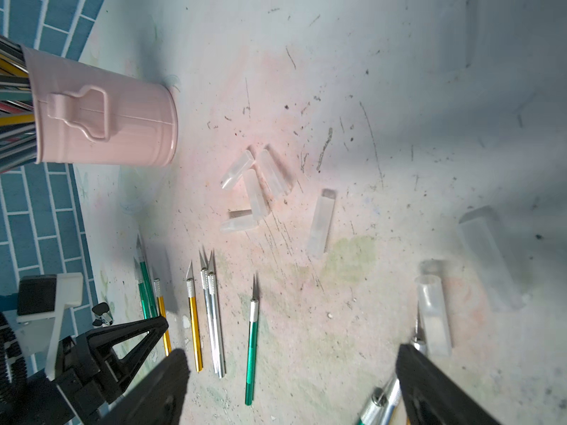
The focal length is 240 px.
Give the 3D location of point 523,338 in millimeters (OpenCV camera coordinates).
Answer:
(115, 56, 111)

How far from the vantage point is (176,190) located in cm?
30.2

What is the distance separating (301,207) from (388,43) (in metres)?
0.108

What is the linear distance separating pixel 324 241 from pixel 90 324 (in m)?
0.789

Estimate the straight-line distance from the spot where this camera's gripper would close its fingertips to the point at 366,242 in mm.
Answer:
88

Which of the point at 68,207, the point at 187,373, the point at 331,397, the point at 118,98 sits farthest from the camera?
the point at 68,207

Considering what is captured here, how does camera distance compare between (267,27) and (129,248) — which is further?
(129,248)

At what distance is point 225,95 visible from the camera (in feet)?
0.743

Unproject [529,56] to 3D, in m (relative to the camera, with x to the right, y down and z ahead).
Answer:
(0.105, -0.062, 0.102)

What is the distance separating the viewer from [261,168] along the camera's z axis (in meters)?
0.199

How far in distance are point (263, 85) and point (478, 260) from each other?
0.182 m

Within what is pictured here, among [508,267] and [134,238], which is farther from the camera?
[134,238]

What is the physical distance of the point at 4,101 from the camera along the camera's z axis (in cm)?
18.4

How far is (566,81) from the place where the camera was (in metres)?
0.096

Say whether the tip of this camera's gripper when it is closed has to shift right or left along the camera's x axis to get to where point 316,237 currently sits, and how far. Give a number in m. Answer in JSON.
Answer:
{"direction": "right", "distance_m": 0.022}

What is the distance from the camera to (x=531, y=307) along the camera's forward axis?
0.108 meters

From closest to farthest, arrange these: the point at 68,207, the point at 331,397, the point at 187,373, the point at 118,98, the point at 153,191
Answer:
the point at 187,373, the point at 331,397, the point at 118,98, the point at 153,191, the point at 68,207

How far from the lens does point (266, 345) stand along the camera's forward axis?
0.228 metres

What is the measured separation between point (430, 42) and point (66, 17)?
0.608 m

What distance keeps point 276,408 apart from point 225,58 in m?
0.313

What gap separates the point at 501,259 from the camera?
110 millimetres

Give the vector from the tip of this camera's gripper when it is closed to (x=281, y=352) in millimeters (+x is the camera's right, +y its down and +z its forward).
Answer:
(-3, 66, 122)

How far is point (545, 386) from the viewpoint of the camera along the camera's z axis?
0.351ft

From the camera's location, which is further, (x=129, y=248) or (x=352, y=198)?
(x=129, y=248)

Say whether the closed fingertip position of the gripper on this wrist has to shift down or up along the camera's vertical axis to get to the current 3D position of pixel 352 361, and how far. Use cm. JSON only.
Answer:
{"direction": "down", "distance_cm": 4.7}

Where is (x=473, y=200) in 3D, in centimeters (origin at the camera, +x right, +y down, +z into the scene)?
(9.5, -0.5, 11.8)

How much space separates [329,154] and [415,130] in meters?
0.053
